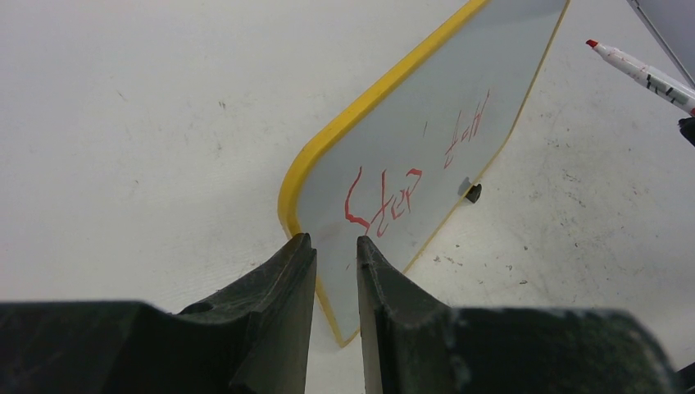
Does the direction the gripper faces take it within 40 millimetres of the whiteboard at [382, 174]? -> yes
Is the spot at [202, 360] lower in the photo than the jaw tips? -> yes
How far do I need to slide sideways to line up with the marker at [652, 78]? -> 177 millimetres right
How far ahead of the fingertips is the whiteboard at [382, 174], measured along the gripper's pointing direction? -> 50 millimetres
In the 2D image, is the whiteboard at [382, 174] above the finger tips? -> yes
